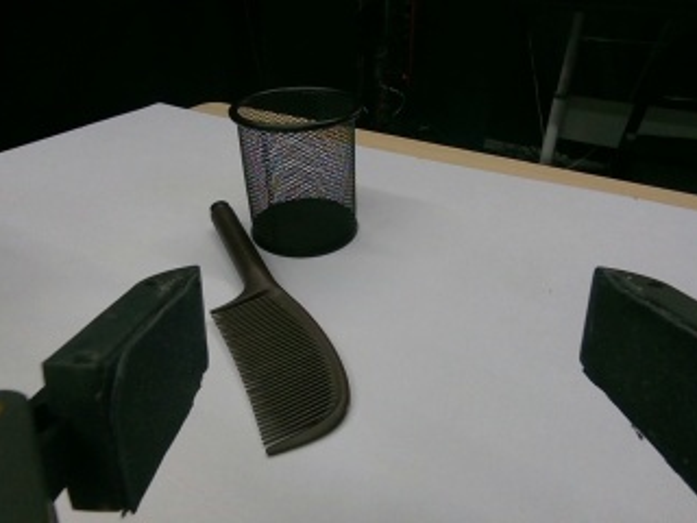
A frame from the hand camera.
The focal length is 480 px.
### How far is point (340, 362) located from point (306, 367)? Answer in millimetres. Leave out the unit.
18

### Which is further into the scene, point (478, 360) or point (319, 264)?
point (319, 264)

### Tell me the distance from the viewpoint to point (340, 362). Answer in millimetres. Leave out the unit.
249

### Checking: how far is point (597, 120) from my camera right now? Answer in millimetres. Leave out the unit.
1520

